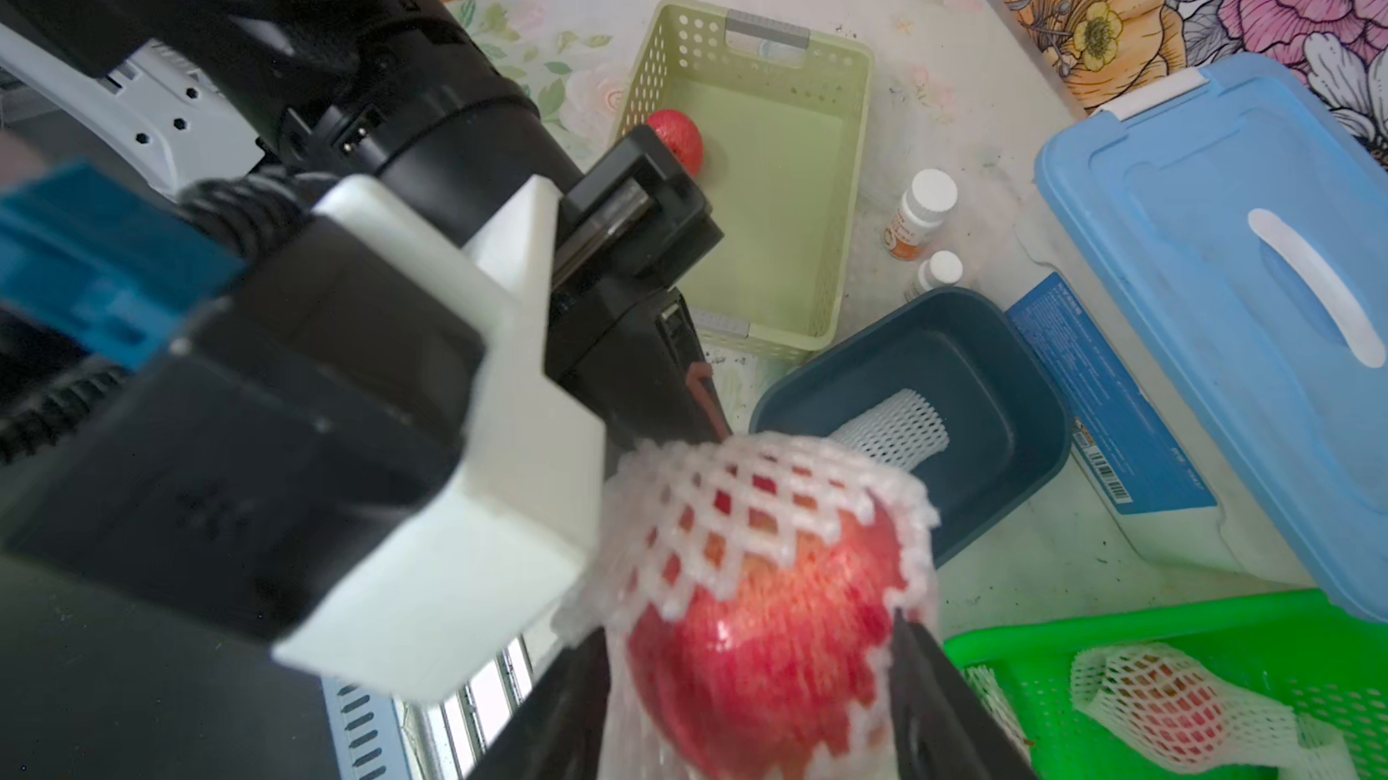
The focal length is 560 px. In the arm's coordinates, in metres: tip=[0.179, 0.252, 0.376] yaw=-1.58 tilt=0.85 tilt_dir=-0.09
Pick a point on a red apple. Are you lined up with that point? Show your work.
Red apple: pixel (769, 635)
Going straight down, the gripper lands at: (751, 647)
Offset right in the image ≈ 0.003 m
Offset up in the image ≈ 0.002 m
Image right, in the arm's axes = (cos(yaw), sin(yaw)) = (cos(-1.58), sin(-1.58)) = (-0.009, -1.000)
Image up, in the arm's axes = (-sin(yaw), cos(yaw)) = (1.000, -0.009)
Move = offset right × image right + offset up × image up = 0.003 × (-0.009, -1.000) + 0.002 × (1.000, -0.009) = (0.002, -0.003) m
Target = tip + move = (0.179, 0.252) + (0.002, -0.003) = (0.181, 0.249) m
Length of the move = √(0.002² + (-0.003)²) = 0.004 m
Lined up (within 0.02 m)? 0.004 < 0.02, so yes
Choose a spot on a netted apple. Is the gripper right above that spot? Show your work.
Netted apple: pixel (1168, 704)
Going straight down, the gripper lands at: (751, 647)
Offset right in the image ≈ 0.318 m
Offset up in the image ≈ -0.066 m
Image right, in the arm's axes = (cos(yaw), sin(yaw)) = (cos(-1.58), sin(-1.58)) = (-0.009, -1.000)
Image up, in the arm's axes = (-sin(yaw), cos(yaw)) = (1.000, -0.009)
Move = offset right × image right + offset up × image up = 0.318 × (-0.009, -1.000) + (-0.066) × (1.000, -0.009) = (-0.069, -0.317) m
Target = tip + move = (0.179, 0.252) + (-0.069, -0.317) = (0.110, -0.065) m
Length of the move = √((-0.069)² + (-0.317)²) = 0.324 m
Lined up (within 0.02 m)? 0.324 ≥ 0.02, so no
